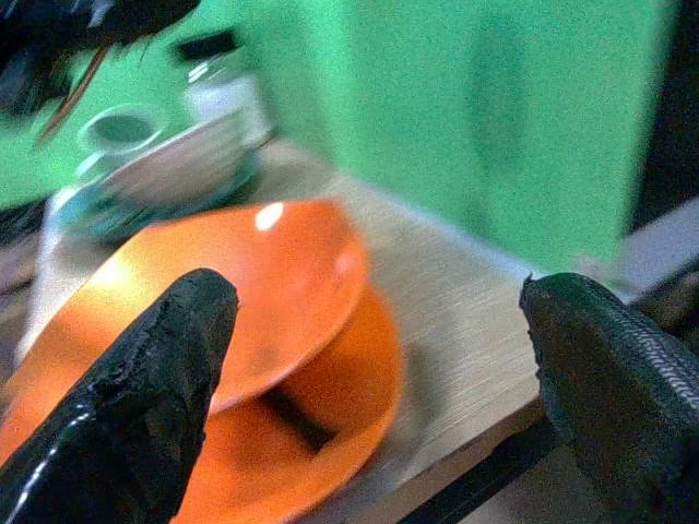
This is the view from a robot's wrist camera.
Prompt: Is the spot at <535, 105> further away from the camera than the spot at <675, 374>? Answer in JSON.
Response: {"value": true}

Prompt: camera to the spot at <502, 368> distance pls
Report lengths in cm. Answer in JSON.
Response: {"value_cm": 22.7}

Prompt: What's the distance to the spot at <443, 471> from the camera position, in cm? Answer in JSON.
Response: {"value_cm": 21.2}

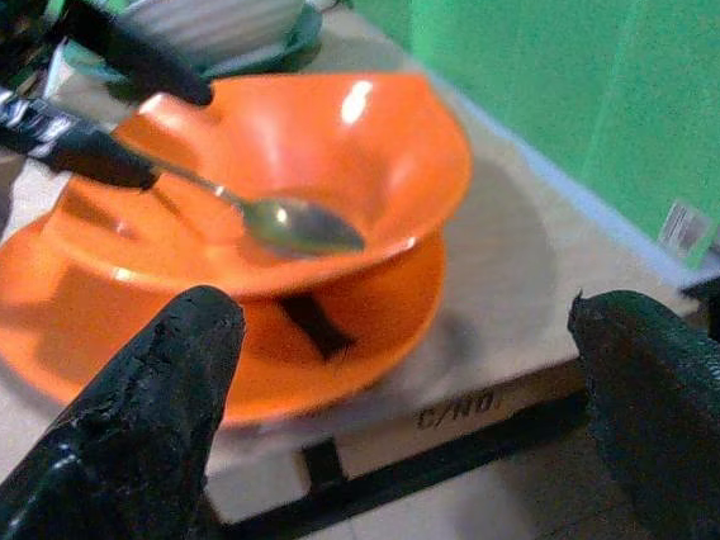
Prompt: Is the spot at <185, 340> further away from the camera than the spot at <216, 246>? Answer in JSON.
Response: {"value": false}

Prompt: camera to the spot at <604, 145> distance pls
Report lengths in cm. Answer in JSON.
Response: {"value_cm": 25.8}

Prompt: What's the distance to the spot at <629, 449> from the camera position, in cm? Answer in JSON.
Response: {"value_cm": 8.0}

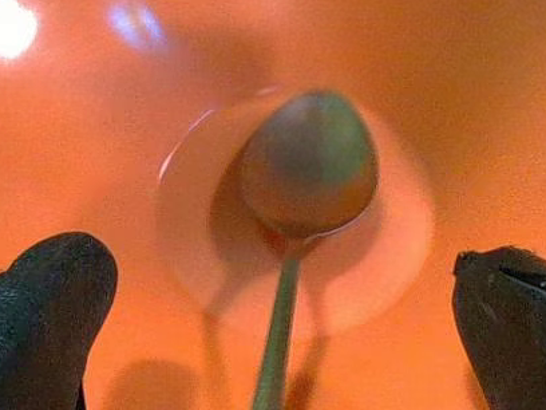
Prompt: Is the spot at <185, 130> further away from the camera than the spot at <94, 318>? Answer in JSON.
Response: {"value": true}

Prompt: camera to the spot at <44, 22> distance pls
Report lengths in cm. Answer in JSON.
Response: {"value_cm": 16.1}

Prompt: What's the distance to the spot at <8, 389> from the camera position, in cm? Answer in JSON.
Response: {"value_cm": 6.1}

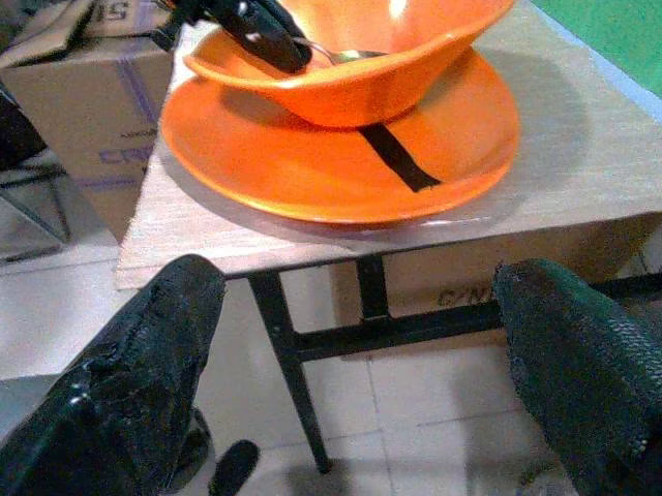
Prompt: Is the spot at <652, 127> further away from the camera than the spot at <204, 87>? Answer in JSON.
Response: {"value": false}

Prompt: camera to the spot at <102, 192> distance pls
Report lengths in cm. Answer in JSON.
Response: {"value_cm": 91.6}

Prompt: What's the distance to the spot at <52, 239> from the camera position, in cm? Answer in JSON.
Response: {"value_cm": 106.2}

